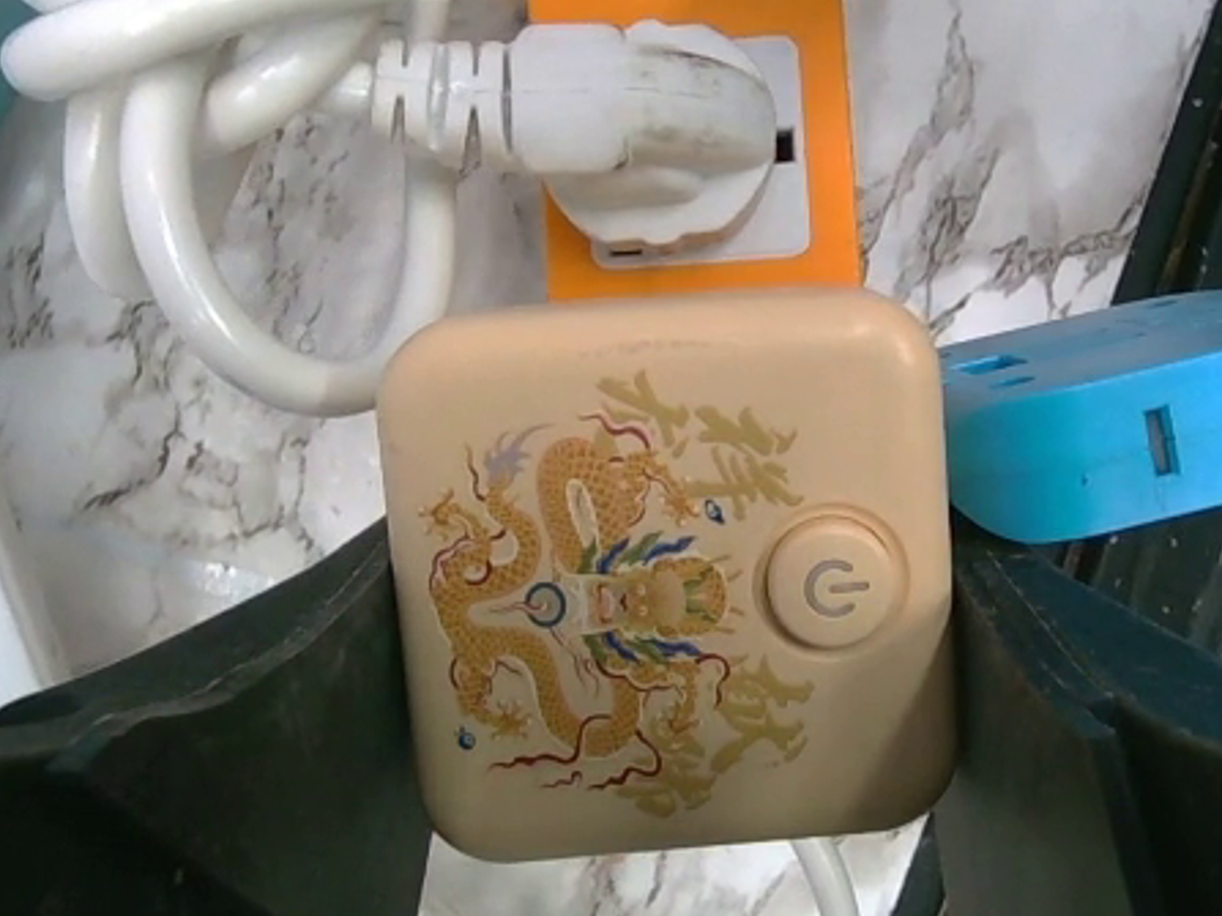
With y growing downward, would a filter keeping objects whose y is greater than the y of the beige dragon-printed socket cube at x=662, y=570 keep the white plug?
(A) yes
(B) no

B

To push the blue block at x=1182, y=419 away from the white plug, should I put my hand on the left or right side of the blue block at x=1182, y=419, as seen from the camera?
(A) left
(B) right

A

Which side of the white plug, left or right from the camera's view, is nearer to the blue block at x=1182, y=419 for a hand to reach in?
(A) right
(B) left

A

